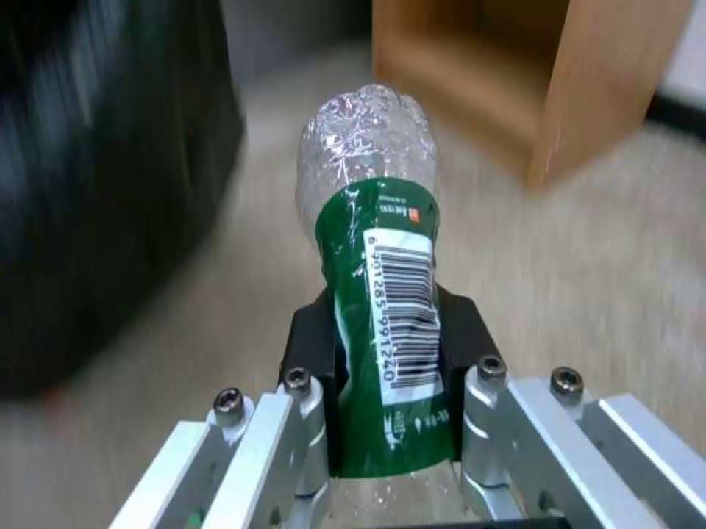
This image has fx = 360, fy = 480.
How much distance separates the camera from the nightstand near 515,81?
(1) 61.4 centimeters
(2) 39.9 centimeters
(1)
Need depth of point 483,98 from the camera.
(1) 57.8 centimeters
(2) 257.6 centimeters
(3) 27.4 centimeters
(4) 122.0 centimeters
(1)
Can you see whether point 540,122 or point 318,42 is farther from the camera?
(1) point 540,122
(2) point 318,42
(2)
